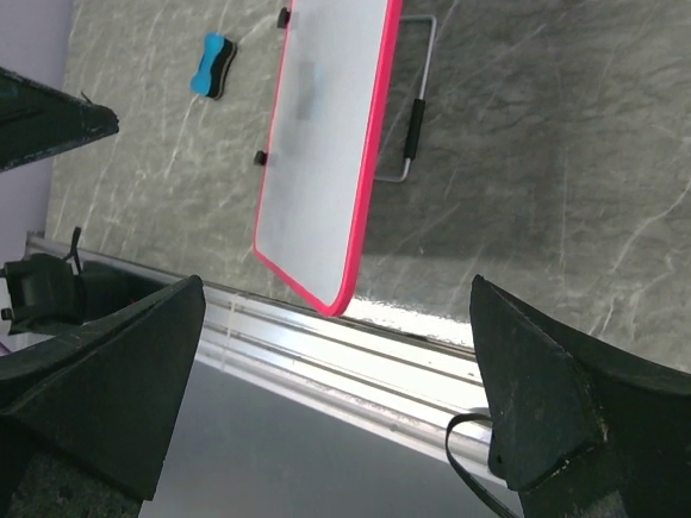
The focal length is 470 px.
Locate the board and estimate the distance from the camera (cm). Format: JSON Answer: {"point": [331, 113], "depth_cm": 28.7}
